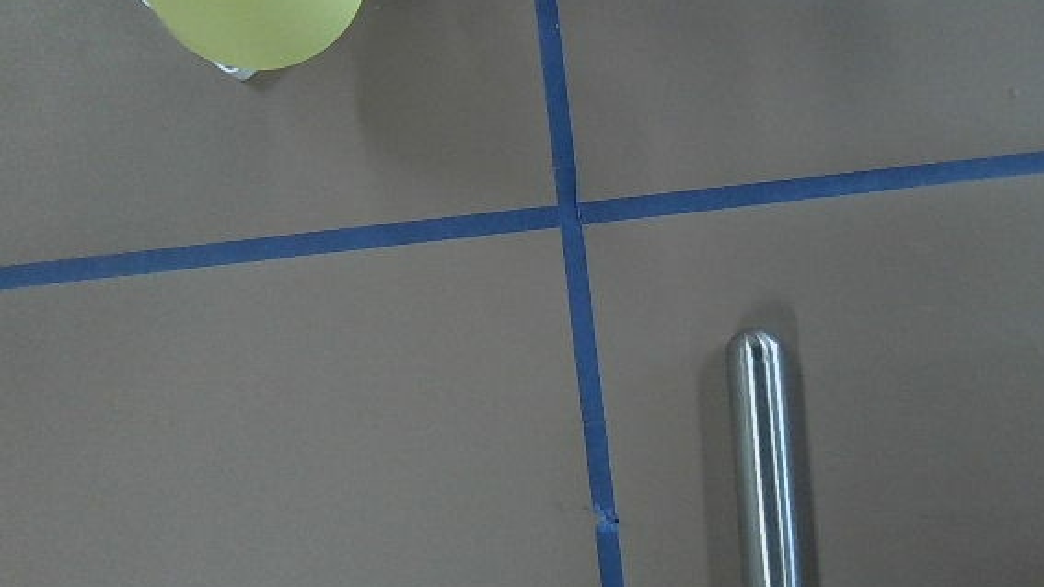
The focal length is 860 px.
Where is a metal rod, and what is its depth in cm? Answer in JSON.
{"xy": [755, 352], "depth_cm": 36.6}
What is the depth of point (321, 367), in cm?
37.3
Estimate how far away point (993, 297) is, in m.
0.385
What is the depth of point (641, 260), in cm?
37.9
